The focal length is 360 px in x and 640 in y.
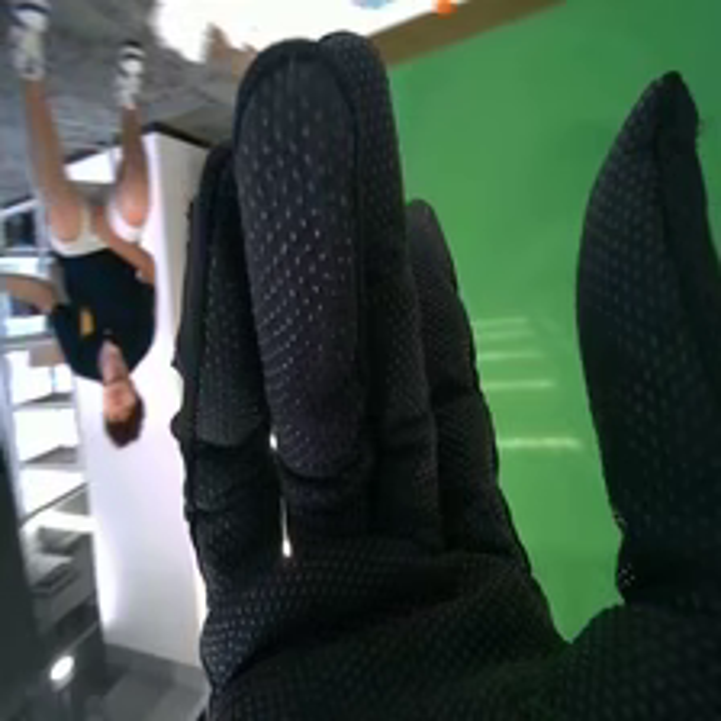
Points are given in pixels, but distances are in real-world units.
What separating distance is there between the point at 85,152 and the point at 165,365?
1168 mm

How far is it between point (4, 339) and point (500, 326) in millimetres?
5264

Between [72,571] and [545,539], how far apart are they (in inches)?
192.44

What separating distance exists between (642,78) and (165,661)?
3.850m

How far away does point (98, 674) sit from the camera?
3280 millimetres

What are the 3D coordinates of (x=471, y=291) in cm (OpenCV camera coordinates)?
(33.5, -11.7, 113.4)

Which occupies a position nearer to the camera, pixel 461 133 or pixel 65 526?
pixel 461 133

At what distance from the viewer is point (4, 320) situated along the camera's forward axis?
402.3cm

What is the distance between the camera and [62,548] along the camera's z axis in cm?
405.7

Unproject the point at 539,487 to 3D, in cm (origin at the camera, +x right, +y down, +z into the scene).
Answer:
(54.3, 22.6, 112.4)

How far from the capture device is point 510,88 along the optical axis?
105.0 cm

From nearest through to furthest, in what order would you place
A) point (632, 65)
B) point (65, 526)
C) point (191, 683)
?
point (632, 65) → point (191, 683) → point (65, 526)

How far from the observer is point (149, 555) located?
3.154 m

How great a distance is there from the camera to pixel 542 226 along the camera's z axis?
105.5cm

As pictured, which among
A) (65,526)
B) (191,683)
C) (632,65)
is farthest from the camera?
(65,526)

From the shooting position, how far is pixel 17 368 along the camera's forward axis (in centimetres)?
405.1

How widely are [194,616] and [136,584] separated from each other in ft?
2.027

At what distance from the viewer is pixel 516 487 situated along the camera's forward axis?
114.9 cm

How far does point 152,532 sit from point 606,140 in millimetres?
3497

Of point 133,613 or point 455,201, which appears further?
point 133,613

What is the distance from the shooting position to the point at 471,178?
110.7 centimetres

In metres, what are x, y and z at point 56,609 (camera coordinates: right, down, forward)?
(-3.189, 1.468, 3.736)
